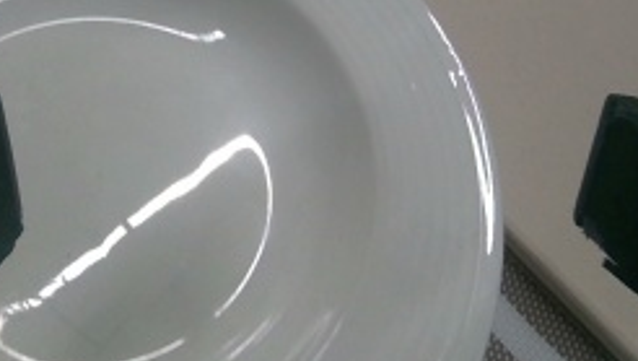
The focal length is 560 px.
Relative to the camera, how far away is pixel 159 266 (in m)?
0.15

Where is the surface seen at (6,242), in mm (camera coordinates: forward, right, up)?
(78, -46, -9)

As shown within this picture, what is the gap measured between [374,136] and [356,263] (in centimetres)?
3.6

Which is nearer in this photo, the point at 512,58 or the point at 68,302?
the point at 68,302

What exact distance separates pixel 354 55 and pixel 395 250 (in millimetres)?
59

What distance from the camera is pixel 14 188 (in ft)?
0.26

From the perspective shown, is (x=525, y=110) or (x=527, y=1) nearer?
(x=525, y=110)

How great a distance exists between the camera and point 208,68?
17.7 centimetres

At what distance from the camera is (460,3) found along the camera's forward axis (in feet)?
0.72

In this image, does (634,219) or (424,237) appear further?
(424,237)

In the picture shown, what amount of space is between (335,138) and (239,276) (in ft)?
0.16

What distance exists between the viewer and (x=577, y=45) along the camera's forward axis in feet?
0.73

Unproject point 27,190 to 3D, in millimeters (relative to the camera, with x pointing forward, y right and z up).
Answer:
(149, -81, -3)

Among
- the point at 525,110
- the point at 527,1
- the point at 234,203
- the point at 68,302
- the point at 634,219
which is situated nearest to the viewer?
the point at 634,219

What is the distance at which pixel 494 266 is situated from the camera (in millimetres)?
141

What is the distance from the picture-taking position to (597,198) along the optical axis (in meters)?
0.09

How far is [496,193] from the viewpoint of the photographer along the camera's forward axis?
0.15m

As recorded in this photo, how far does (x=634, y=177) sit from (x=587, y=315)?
10.4 cm

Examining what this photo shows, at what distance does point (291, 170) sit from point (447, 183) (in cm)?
4.5

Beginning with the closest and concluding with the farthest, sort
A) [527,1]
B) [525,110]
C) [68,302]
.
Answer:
[68,302] → [525,110] → [527,1]

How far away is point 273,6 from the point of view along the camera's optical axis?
17.4 cm

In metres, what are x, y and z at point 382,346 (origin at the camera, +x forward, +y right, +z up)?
(0.133, 0.014, -0.038)
